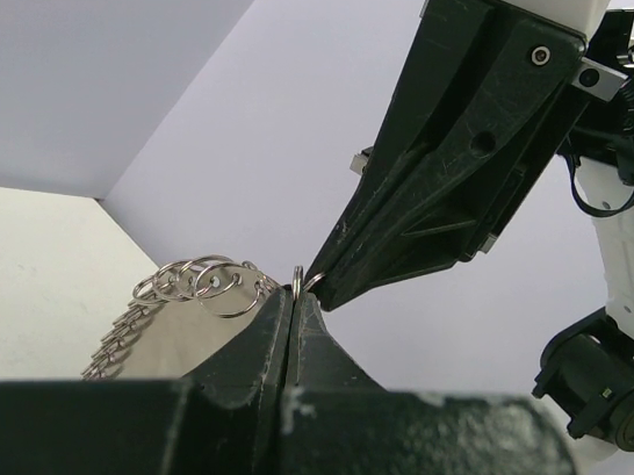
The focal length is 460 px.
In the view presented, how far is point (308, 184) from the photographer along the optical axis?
2.675 feet

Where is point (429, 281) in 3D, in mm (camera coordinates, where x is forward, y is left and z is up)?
(761, -186, -74)

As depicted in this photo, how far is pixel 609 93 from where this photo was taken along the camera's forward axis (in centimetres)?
16.2

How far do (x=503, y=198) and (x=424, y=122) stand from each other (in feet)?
0.173

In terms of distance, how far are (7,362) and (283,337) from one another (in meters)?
0.464

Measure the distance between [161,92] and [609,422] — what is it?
806 millimetres

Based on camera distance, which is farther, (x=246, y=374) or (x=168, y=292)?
(x=168, y=292)

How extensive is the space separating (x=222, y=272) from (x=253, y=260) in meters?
0.681

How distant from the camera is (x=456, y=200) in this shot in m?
0.192

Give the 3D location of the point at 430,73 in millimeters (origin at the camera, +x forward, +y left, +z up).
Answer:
(169, -42, 60)

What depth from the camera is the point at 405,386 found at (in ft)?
2.524

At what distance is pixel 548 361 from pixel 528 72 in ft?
1.136

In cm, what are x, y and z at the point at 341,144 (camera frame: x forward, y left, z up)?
(80.1, -4.3, 16.1)

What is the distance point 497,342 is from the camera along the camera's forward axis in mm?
735

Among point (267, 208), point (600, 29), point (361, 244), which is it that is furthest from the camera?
point (267, 208)

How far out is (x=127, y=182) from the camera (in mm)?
904

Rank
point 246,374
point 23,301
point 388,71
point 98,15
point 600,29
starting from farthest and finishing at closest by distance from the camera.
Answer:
point 388,71 > point 98,15 > point 23,301 > point 600,29 > point 246,374

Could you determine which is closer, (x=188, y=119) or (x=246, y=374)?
(x=246, y=374)

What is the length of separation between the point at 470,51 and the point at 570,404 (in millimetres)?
359

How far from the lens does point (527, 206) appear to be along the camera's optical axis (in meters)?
0.724

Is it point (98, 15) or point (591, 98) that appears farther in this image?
point (98, 15)

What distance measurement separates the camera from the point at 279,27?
32.63 inches

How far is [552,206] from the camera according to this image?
716mm
